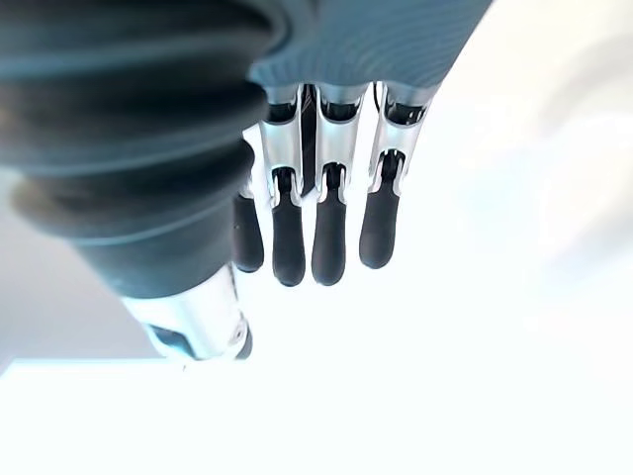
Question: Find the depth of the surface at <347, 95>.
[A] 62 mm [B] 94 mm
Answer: B

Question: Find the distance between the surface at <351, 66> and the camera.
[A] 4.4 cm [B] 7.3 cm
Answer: B

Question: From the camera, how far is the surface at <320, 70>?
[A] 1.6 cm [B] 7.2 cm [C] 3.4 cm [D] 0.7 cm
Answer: B

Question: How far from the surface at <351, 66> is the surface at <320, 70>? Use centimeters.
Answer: 0.8 cm

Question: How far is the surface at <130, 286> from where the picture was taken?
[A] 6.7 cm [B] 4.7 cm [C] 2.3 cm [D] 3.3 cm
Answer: A

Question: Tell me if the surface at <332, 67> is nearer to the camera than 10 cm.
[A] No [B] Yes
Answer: B

